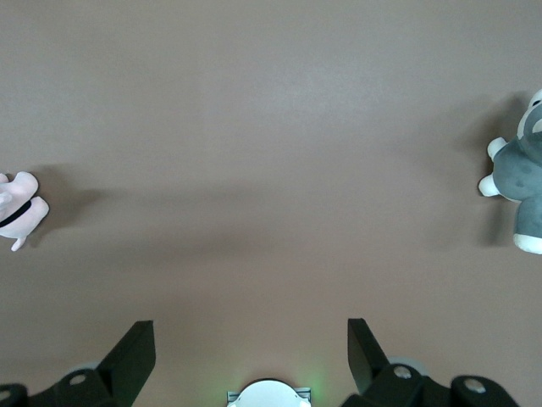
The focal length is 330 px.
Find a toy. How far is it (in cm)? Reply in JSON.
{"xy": [23, 211], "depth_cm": 57.6}
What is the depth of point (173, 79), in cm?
58.4
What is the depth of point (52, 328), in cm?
68.9
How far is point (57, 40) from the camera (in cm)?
56.6
